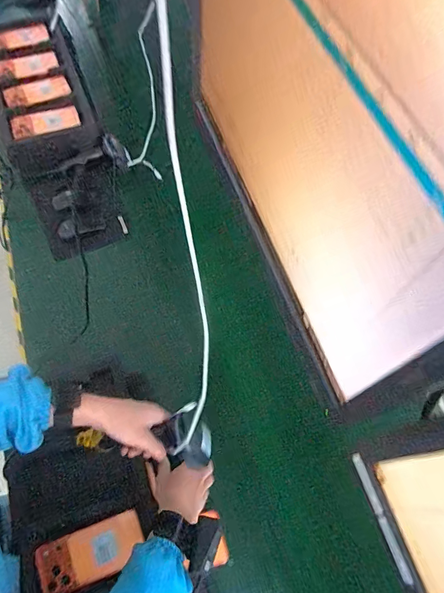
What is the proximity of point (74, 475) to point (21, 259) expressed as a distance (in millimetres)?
524

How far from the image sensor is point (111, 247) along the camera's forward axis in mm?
837

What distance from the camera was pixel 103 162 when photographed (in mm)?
904

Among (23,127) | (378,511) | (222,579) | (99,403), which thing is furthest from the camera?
(23,127)

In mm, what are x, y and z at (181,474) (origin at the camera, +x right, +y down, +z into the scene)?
(-64, 281, 523)

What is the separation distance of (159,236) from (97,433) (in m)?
0.489

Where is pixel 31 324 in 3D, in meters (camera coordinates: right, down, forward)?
(-0.410, 0.066, 0.742)

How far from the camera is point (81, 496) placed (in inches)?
20.47

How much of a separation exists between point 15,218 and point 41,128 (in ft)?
0.731

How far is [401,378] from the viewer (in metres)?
0.192

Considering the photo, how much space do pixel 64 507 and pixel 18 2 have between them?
1451 mm

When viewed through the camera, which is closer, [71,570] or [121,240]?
[71,570]

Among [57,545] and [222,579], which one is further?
[222,579]

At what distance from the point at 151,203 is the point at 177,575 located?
29.14 inches

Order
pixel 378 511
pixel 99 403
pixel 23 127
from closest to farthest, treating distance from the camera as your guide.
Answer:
1. pixel 378 511
2. pixel 99 403
3. pixel 23 127

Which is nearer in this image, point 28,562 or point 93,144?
point 28,562

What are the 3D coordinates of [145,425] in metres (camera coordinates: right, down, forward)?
(-0.107, 0.181, 0.467)

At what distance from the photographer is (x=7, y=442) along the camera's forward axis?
0.378 meters

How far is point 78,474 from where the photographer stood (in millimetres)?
535

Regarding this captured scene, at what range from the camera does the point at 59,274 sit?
0.803m

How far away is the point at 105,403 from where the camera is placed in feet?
1.465

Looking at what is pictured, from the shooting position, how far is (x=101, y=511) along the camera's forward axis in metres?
0.511

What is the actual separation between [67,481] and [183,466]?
195mm
